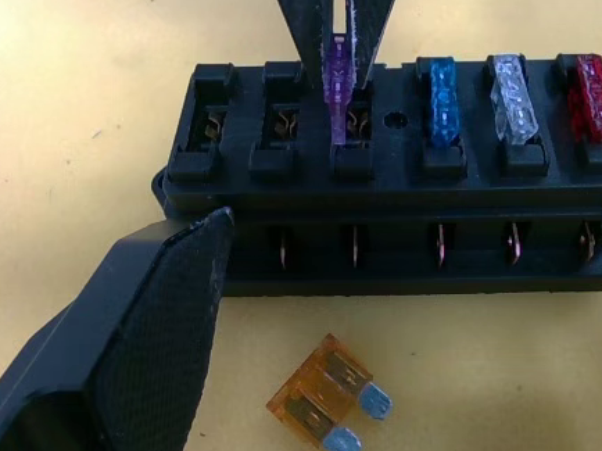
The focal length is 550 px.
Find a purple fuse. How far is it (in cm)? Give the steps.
Position in the image: (337, 78)
Endpoints: (339, 35), (339, 145)
Apparent size = 145 - 35 = 110 px
Physical size ≈ 2.0 cm
Depth = focal length × physical size / apparent size = 550 × 2.0 / 110 = 10.0 cm
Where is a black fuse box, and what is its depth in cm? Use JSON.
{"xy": [382, 214], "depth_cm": 10.5}
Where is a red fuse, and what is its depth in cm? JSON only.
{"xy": [594, 121], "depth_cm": 10.1}
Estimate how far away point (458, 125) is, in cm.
10.2
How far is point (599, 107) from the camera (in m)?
0.102
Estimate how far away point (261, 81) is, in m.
0.117
